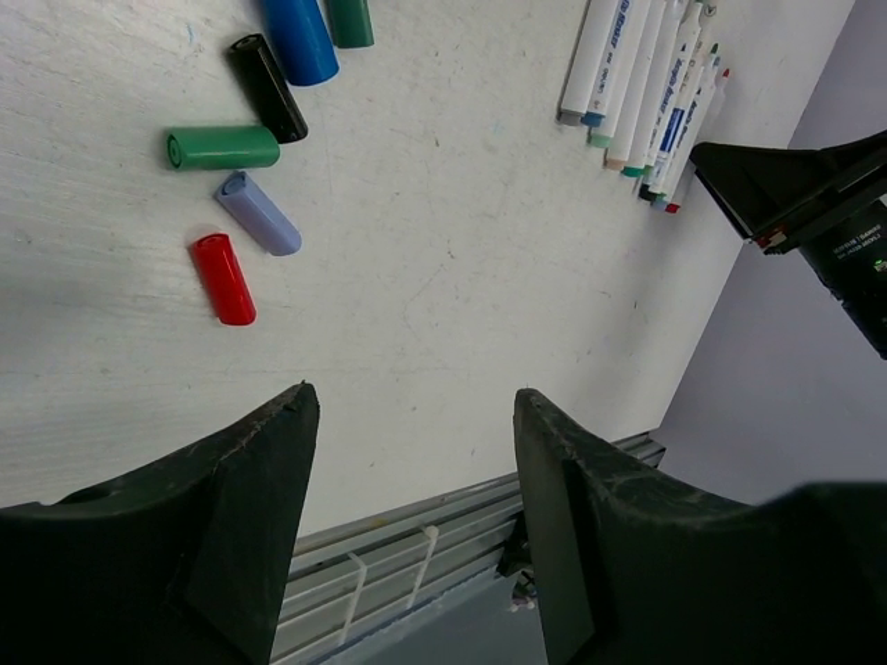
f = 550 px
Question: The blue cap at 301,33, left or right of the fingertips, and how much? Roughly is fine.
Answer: 3 cm to the left.

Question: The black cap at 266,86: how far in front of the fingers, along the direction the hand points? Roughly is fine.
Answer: ~8 cm.

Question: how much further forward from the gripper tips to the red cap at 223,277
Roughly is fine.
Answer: ~5 cm.

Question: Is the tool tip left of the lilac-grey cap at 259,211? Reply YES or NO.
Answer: NO.

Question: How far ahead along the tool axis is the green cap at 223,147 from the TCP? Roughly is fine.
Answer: ~6 cm.

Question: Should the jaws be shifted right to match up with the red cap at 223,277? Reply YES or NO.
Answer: NO.

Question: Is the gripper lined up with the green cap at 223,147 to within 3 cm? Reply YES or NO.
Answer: NO.

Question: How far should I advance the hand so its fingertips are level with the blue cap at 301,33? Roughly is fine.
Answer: ~9 cm.

